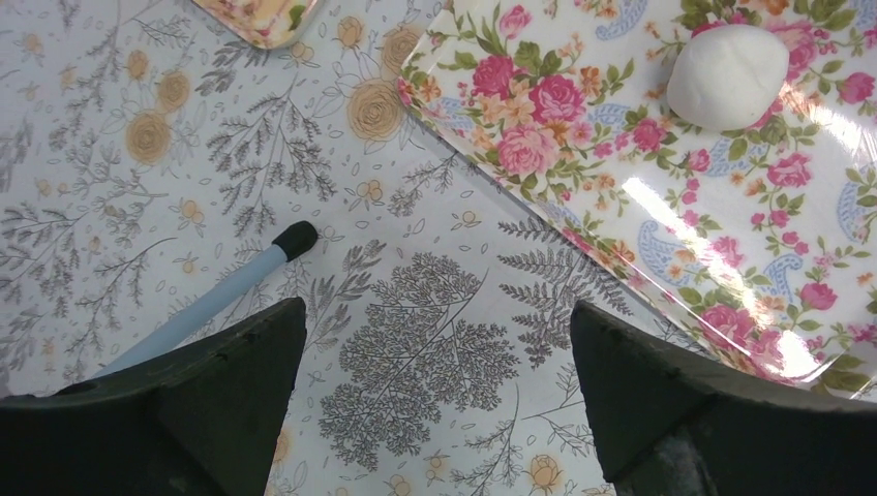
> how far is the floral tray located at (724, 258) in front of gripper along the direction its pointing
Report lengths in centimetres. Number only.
7.0
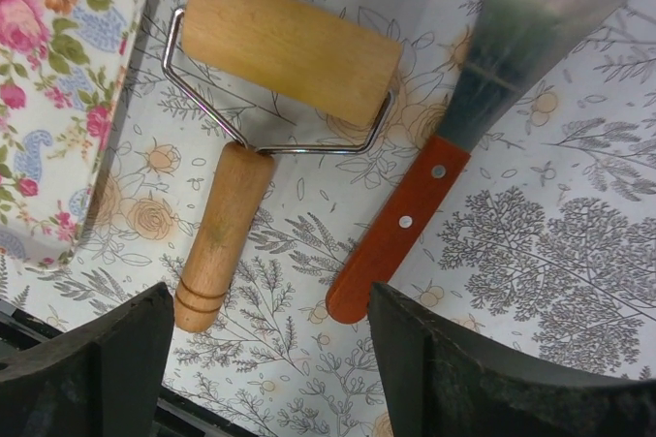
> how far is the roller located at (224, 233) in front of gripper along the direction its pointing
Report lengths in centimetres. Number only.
6.5
